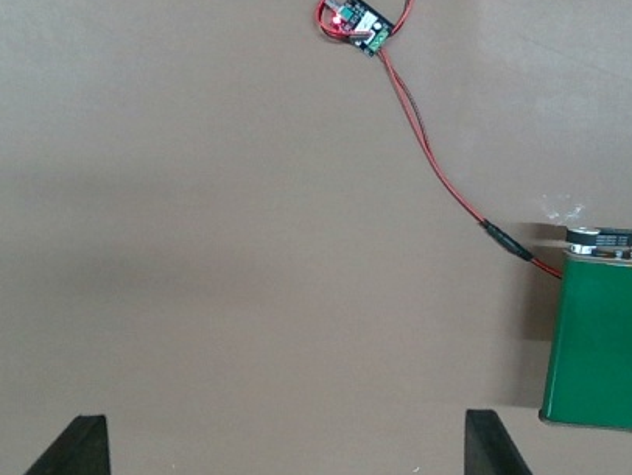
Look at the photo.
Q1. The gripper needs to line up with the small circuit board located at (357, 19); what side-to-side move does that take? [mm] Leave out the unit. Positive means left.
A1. -35

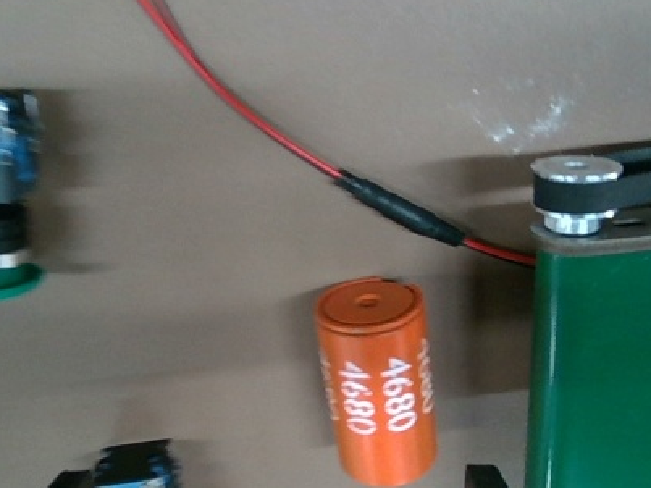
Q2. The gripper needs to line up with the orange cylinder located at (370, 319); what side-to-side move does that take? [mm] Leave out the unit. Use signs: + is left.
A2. -29

